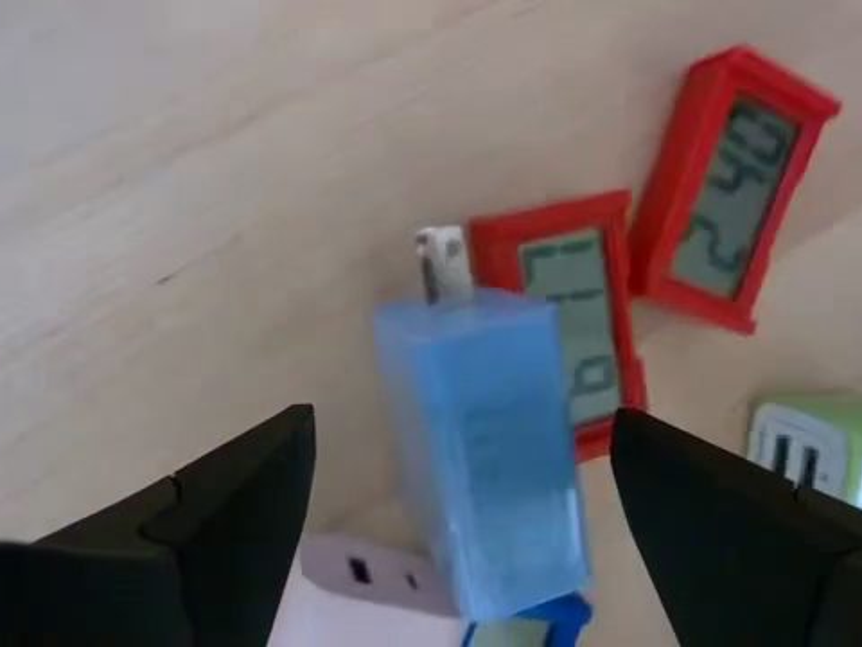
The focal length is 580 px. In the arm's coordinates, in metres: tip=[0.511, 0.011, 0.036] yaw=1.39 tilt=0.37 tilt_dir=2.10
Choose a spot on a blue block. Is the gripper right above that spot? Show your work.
Blue block: pixel (467, 353)
Going straight down, the gripper lands at: (461, 431)
Gap right in the image ≈ -0.003 m
Gap up in the image ≈ 0.017 m
Image right, in the arm's axes = (cos(yaw), sin(yaw)) = (cos(1.39), sin(1.39)) = (0.180, 0.984)
Image up, in the arm's axes = (-sin(yaw), cos(yaw)) = (-0.984, 0.180)
Move = gap right × image right + gap up × image up = -0.003 × (0.180, 0.984) + 0.017 × (-0.984, 0.180) = (-0.017, 0.000) m
Target = tip + move = (0.511, 0.011) + (-0.017, 0.000) = (0.494, 0.011) m
Length of the move = √((-0.017)² + 0.000²) = 0.017 m
Lined up (within 0.02 m)? 0.017 < 0.02, so yes
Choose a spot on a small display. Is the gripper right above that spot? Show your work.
Small display: pixel (751, 155)
Going straight down, the gripper lands at: (461, 431)
Gap right in the image ≈ 0.085 m
Gap up in the image ≈ 0.058 m
Image right, in the arm's axes = (cos(yaw), sin(yaw)) = (cos(1.39), sin(1.39)) = (0.180, 0.984)
Image up, in the arm's axes = (-sin(yaw), cos(yaw)) = (-0.984, 0.180)
Move = gap right × image right + gap up × image up = 0.085 × (0.180, 0.984) + 0.058 × (-0.984, 0.180) = (-0.042, 0.094) m
Target = tip + move = (0.511, 0.011) + (-0.042, 0.094) = (0.469, 0.105) m
Length of the move = √((-0.042)² + 0.094²) = 0.103 m
Lined up (within 0.02 m)? 0.103 ≥ 0.02, so no
